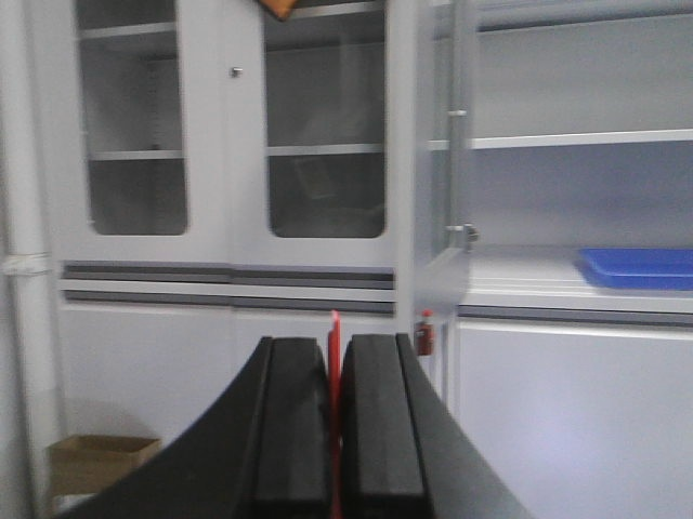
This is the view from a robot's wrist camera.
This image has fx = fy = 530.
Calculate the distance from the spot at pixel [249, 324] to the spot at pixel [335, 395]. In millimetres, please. Around 1080mm, point to point.
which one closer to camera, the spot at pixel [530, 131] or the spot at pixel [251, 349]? The spot at pixel [251, 349], I think.
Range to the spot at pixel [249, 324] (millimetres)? Approximately 1149mm.
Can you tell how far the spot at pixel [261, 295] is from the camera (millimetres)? Roughly 1130mm.
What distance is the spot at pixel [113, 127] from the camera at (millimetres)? I'd estimate 1236mm.
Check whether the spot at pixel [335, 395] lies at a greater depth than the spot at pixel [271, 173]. Nope
